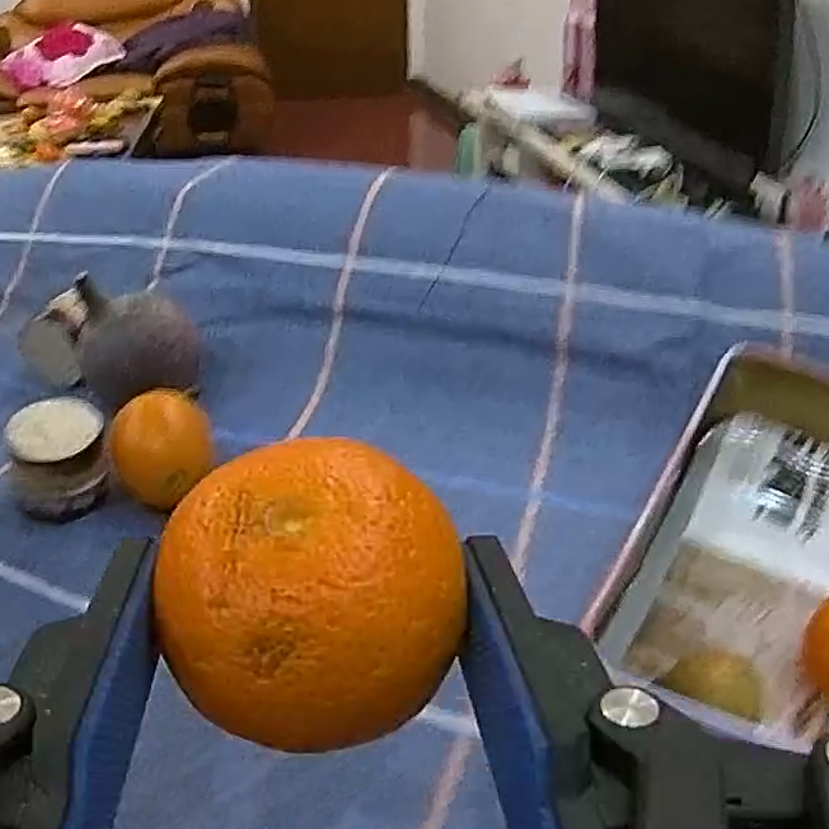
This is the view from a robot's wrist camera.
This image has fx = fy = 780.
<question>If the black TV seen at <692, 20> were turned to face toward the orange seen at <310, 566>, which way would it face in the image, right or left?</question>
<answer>Left</answer>
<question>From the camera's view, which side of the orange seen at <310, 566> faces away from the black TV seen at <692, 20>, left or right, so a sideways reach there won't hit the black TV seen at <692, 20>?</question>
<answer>Left</answer>
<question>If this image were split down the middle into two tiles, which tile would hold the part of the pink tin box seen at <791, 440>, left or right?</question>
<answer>Right</answer>
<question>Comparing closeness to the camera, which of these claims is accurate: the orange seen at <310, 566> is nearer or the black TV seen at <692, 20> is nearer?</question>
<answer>The orange is nearer</answer>
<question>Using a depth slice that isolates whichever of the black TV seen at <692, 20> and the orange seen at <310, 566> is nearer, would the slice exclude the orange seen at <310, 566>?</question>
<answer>No</answer>
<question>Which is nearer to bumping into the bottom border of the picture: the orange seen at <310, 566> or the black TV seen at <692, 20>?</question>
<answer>The orange</answer>
